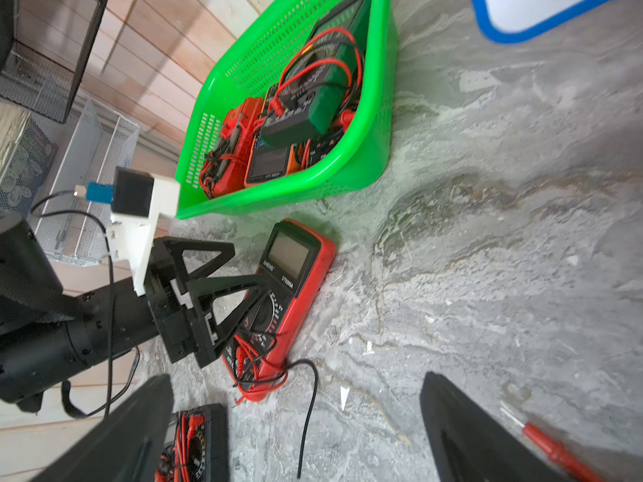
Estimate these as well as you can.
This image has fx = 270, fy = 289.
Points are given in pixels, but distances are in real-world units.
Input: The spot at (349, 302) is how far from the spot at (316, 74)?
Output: 20.8 centimeters
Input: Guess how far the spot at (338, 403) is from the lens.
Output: 26.2 centimeters
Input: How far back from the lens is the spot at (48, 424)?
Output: 50.9 centimeters
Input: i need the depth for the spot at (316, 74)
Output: 24.8 centimeters
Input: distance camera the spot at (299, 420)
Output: 28.5 centimeters
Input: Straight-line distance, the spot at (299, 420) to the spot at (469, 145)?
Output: 29.9 centimeters
